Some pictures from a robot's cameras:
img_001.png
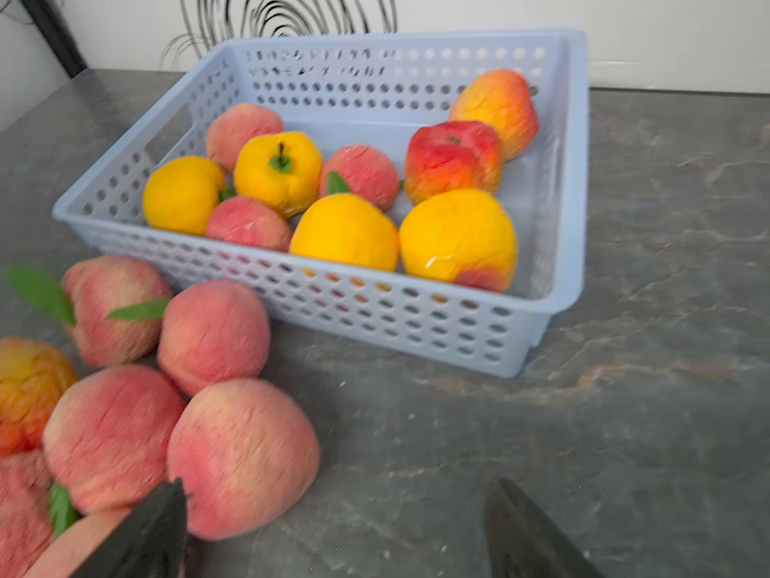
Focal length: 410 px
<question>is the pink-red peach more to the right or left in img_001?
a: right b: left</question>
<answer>b: left</answer>
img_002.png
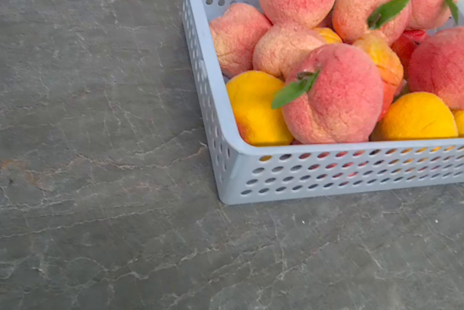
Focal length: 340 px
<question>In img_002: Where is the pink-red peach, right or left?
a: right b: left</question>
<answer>a: right</answer>
